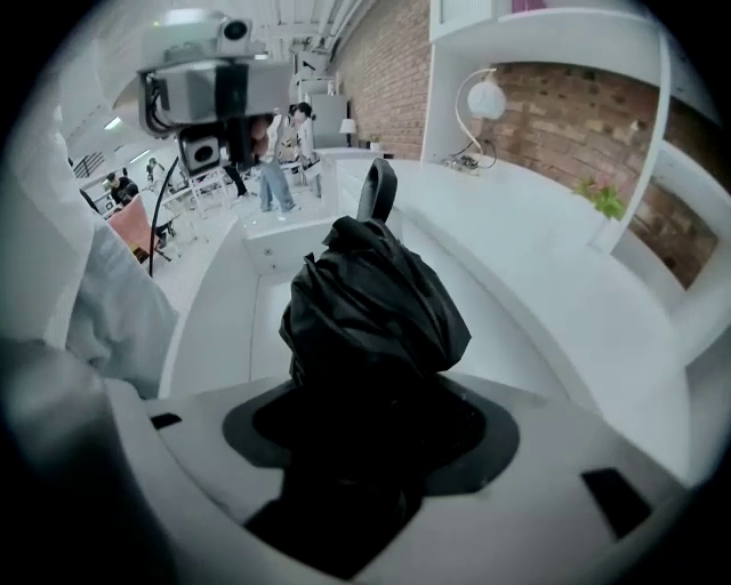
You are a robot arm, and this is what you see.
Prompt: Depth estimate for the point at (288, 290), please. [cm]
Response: Approx. 30.7 cm.

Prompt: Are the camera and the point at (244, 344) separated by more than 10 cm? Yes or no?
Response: Yes.

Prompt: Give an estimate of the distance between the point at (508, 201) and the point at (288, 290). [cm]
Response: Approx. 49.8 cm.

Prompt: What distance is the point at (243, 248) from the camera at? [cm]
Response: Approx. 27.7 cm.

